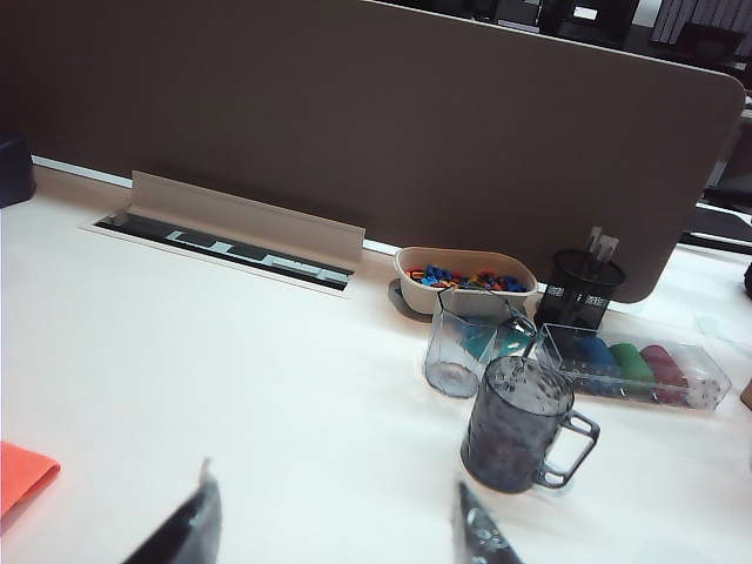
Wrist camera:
**Question:** In an image editor, if I drag the dark mug near (517, 427) horizontally until it overlaps the gripper, which direction, left or right, do I drag?
Options: right | left
**Answer:** left

**Question:** Is the dark mug near (517, 427) in the direction the gripper goes when it moves left in the camera image?
Options: yes | no
**Answer:** no

**Question:** Suppose the cloth near (24, 476) gets nudged to the right in the picture; would it end up more centred?
Options: no | yes
**Answer:** yes

